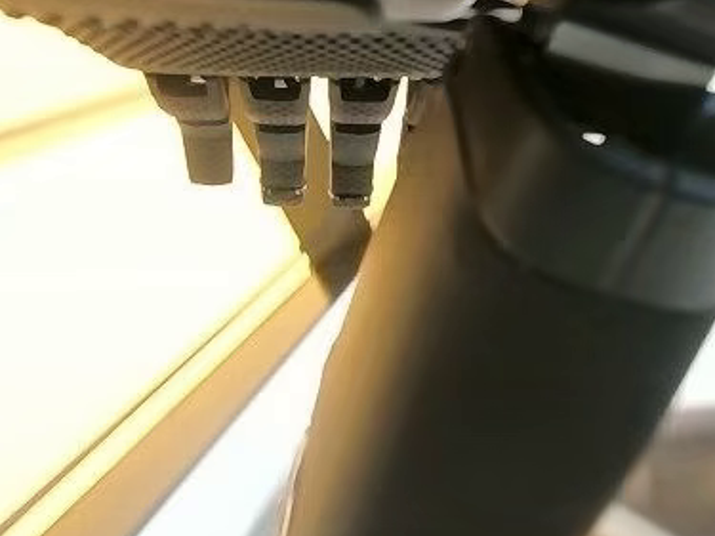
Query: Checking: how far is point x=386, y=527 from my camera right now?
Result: 0.078 m
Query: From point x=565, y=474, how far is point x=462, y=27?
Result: 0.053 m
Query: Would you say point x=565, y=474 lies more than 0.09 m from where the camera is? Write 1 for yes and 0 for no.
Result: 0
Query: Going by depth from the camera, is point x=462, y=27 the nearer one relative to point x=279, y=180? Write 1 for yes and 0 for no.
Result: 1
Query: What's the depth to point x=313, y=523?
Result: 0.086 m
